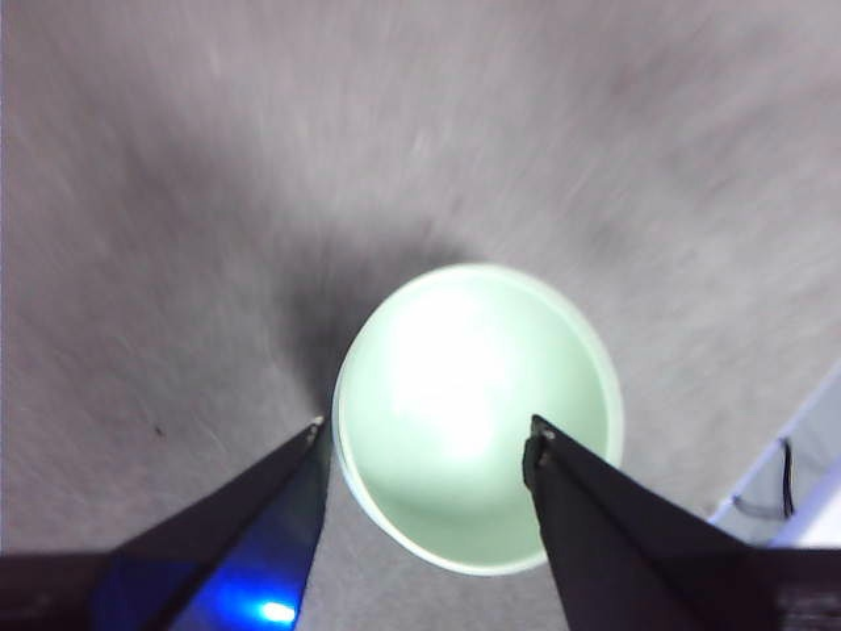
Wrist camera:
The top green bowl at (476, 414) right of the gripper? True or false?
true
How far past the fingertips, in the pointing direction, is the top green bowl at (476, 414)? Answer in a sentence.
To be level with the top green bowl at (476, 414), the gripper must still advance 19.1 centimeters.
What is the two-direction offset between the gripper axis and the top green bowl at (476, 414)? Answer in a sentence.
The sideways and vertical offset from the gripper's axis to the top green bowl at (476, 414) is 2.7 centimeters right and 10.4 centimeters down.
